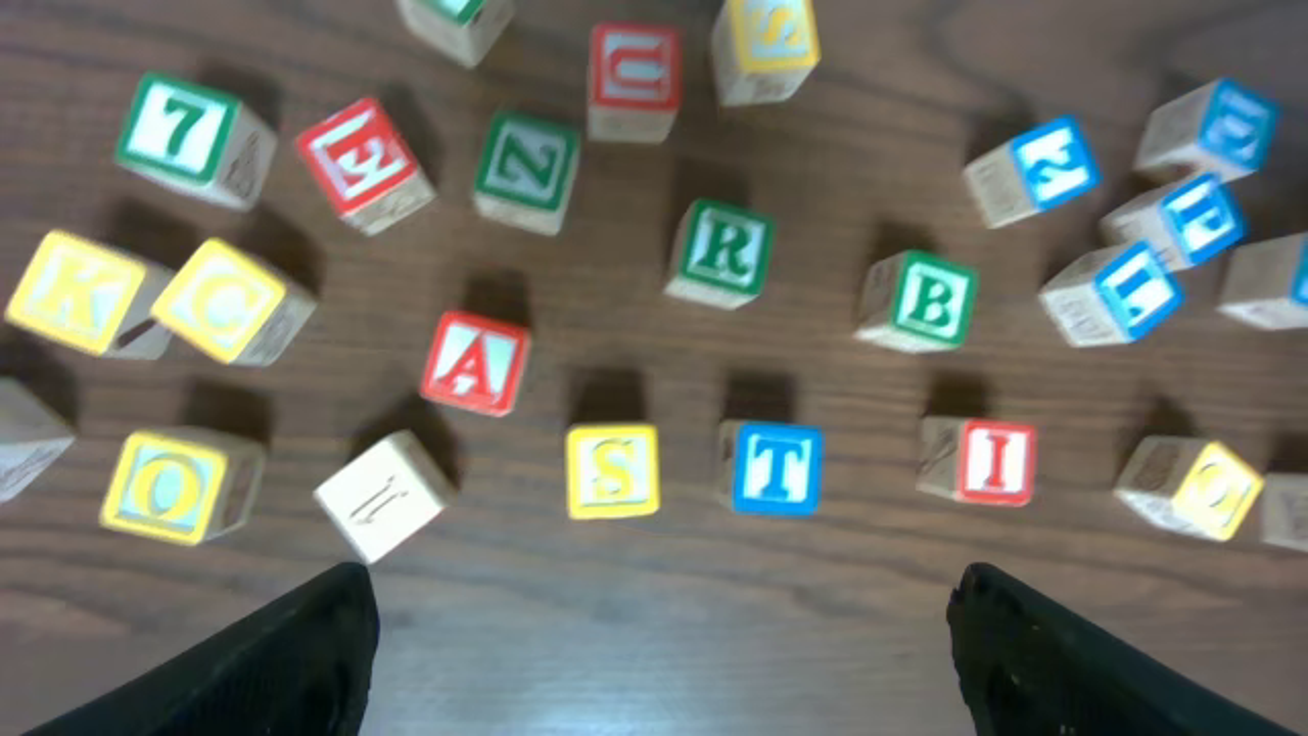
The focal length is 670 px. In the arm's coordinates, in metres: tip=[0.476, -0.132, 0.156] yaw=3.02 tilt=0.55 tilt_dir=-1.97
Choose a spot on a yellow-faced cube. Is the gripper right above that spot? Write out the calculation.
Yellow-faced cube: at (610, 448)
Where the gripper would land: (590, 497)
Gap right in the picture ≈ 0.007 m
Gap up in the picture ≈ 0.016 m
Picture right, in the arm's axes = (cos(yaw), sin(yaw)) = (cos(3.02), sin(3.02)) = (-0.993, 0.121)
Picture up, in the arm's axes = (-sin(yaw), cos(yaw)) = (-0.121, -0.993)
Move = gap right × picture right + gap up × picture up = 0.007 × (-0.993, 0.121) + 0.016 × (-0.121, -0.993) = (-0.009, -0.015) m
Target = tip + move = (0.476, -0.132) + (-0.009, -0.015) = (0.467, -0.147) m
Length of the move = √((-0.009)² + (-0.015)²) = 0.017 m
Lined up (within 0.02 m)? 0.017 < 0.02, so yes
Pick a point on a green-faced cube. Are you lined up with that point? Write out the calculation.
Green-faced cube: at (920, 289)
Where the gripper would land: (590, 497)
Gap right in the picture ≈ 0.119 m
Gap up in the picture ≈ 0.074 m
Picture right, in the arm's axes = (cos(yaw), sin(yaw)) = (cos(3.02), sin(3.02)) = (-0.993, 0.121)
Picture up, in the arm's axes = (-sin(yaw), cos(yaw)) = (-0.121, -0.993)
Move = gap right × picture right + gap up × picture up = 0.119 × (-0.993, 0.121) + 0.074 × (-0.121, -0.993) = (-0.127, -0.059) m
Target = tip + move = (0.476, -0.132) + (-0.127, -0.059) = (0.349, -0.191) m
Length of the move = √((-0.127)² + (-0.059)²) = 0.140 m
Lined up (within 0.02 m)? 0.140 ≥ 0.02, so no
